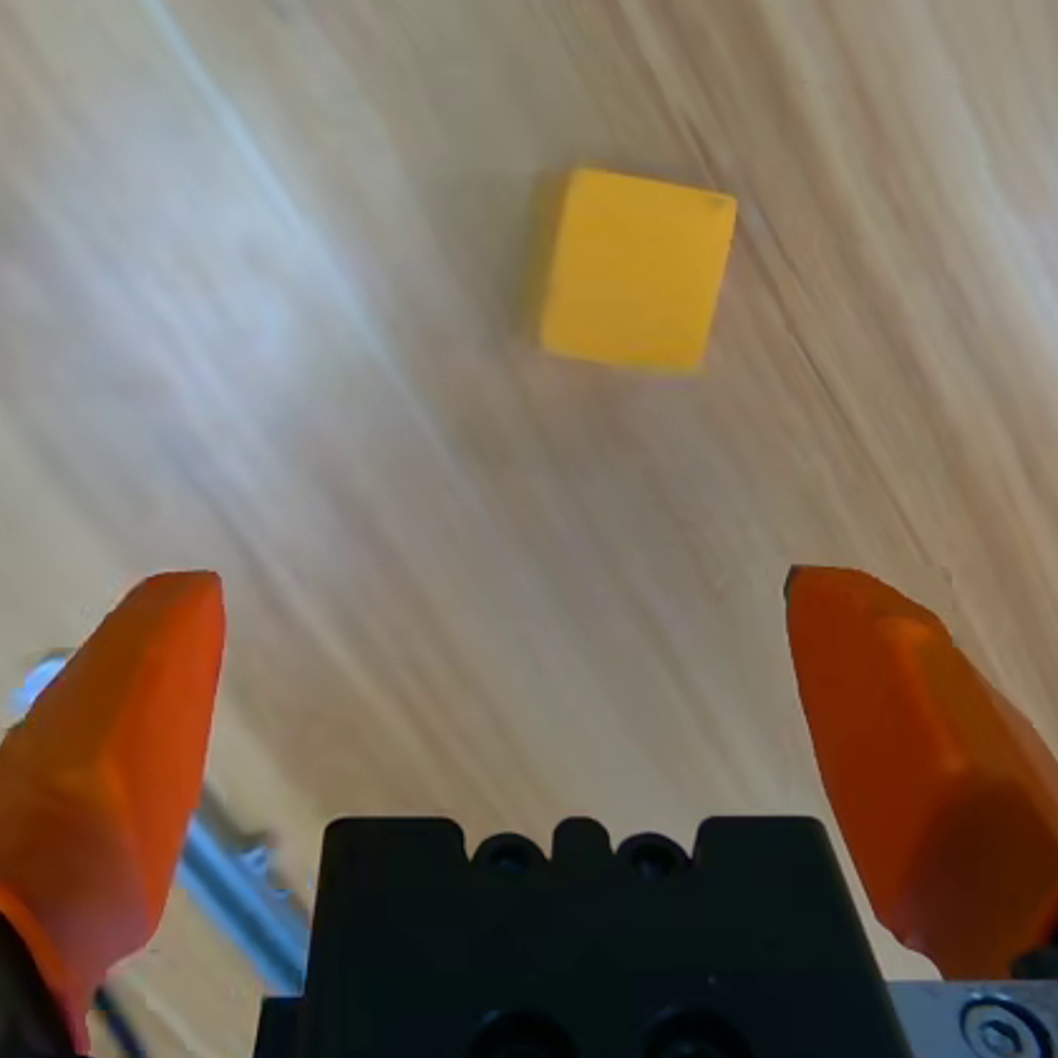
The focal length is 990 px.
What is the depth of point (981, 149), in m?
0.259
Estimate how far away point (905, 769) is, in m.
0.111
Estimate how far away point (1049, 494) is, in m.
0.288
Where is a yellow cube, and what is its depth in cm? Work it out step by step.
Location: (633, 268)
Edges: (609, 366), (642, 178)
Apparent size = √((642 - 609)² + (366 - 178)²) = 191 px
Actual size ≈ 4.2 cm
Depth = focal length · actual size / apparent size = 990 · 4.2 / 191 = 21.8 cm
